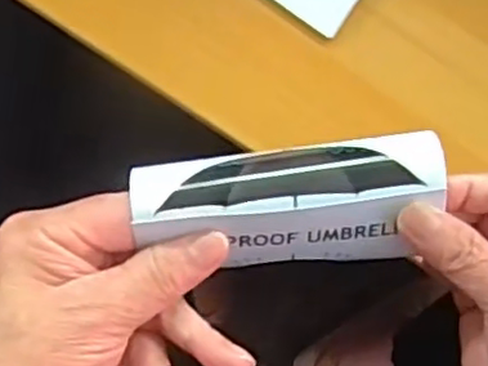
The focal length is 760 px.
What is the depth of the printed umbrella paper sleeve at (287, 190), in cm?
29.5
